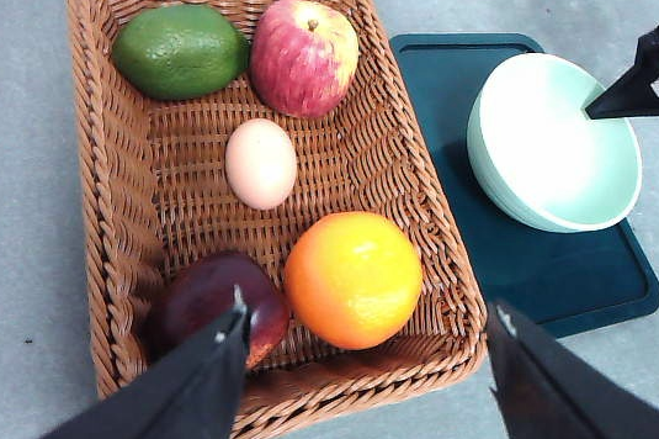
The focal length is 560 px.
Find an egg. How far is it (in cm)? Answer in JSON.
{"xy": [261, 163], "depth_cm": 33.6}
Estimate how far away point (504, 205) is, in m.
0.39
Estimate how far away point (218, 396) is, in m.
0.10
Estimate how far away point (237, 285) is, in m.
0.27
